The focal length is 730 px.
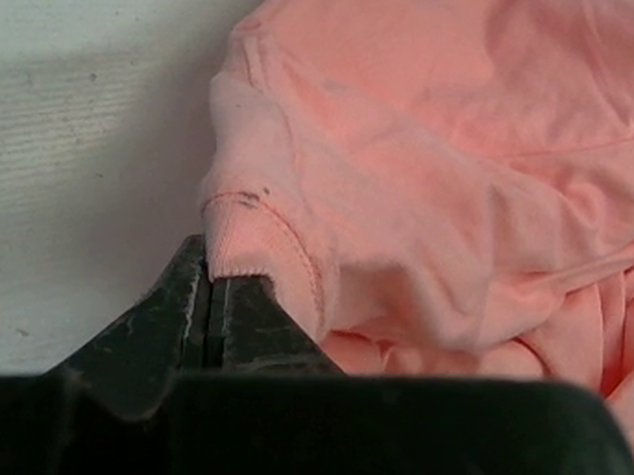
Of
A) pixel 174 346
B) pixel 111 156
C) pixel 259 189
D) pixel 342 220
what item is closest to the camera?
pixel 174 346

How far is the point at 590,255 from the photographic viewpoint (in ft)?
0.973

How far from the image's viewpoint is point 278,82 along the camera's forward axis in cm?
24.8

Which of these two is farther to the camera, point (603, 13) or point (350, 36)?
point (603, 13)

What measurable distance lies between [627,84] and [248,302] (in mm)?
254

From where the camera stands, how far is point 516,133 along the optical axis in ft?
0.988

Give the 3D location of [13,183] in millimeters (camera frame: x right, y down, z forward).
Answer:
(-112, -20, 259)

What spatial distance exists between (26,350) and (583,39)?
25.6cm

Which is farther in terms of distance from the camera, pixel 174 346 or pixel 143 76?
pixel 143 76

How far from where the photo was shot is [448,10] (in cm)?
31.3

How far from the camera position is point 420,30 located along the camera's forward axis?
0.996 ft

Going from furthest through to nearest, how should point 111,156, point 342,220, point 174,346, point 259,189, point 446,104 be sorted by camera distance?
point 446,104
point 111,156
point 342,220
point 259,189
point 174,346

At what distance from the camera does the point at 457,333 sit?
10.13 inches

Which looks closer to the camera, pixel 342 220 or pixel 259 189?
pixel 259 189

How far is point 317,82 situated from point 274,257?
134 mm

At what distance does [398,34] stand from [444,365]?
13.4 centimetres

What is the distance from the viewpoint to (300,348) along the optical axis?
0.090m

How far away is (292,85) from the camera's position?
0.253 meters

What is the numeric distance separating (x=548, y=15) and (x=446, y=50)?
0.155 ft

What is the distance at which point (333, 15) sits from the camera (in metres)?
0.280

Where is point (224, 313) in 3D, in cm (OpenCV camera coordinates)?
(-1.3, 1.0, 10.2)

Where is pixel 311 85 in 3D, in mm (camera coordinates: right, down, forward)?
(-2, -54, 255)

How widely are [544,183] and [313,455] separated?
10.88 inches
